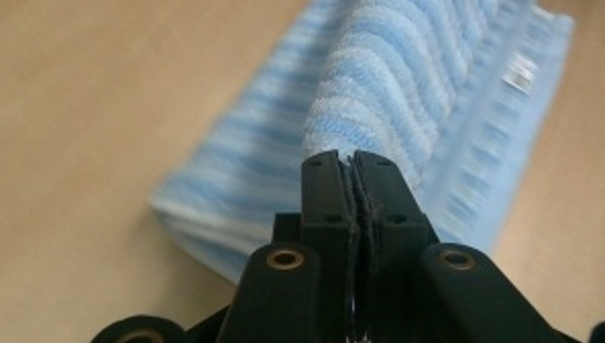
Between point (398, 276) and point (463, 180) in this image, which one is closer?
point (398, 276)

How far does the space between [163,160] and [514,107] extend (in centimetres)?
20.0

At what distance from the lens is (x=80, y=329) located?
7.18 inches

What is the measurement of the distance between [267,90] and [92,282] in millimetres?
129

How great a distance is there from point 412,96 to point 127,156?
0.140 meters

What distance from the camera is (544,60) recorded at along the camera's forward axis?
280mm

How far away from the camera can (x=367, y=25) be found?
188 mm

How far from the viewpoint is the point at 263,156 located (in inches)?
8.76

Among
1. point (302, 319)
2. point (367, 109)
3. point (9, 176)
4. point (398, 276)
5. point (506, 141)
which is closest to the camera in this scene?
point (302, 319)

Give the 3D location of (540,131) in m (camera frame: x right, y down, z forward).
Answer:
(0.137, -0.023, 0.253)

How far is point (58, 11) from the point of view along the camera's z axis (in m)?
0.260

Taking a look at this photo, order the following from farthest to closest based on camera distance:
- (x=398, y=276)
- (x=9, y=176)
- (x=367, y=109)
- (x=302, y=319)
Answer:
(x=9, y=176) > (x=367, y=109) > (x=398, y=276) > (x=302, y=319)

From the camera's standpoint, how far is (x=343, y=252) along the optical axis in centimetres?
8.2

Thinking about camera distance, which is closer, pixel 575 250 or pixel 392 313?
pixel 392 313

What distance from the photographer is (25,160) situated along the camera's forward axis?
0.702ft

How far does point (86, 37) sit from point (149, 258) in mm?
139

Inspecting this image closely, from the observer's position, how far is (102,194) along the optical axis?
210mm

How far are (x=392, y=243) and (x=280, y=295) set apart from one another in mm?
26

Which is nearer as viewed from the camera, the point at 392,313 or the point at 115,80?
the point at 392,313

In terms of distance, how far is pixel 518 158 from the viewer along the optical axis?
0.242 metres

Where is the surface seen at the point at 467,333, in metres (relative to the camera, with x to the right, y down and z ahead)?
(0.022, 0.022, 0.059)

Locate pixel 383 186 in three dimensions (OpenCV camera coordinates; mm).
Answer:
(18, 3, 98)

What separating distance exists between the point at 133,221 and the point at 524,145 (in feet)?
0.691
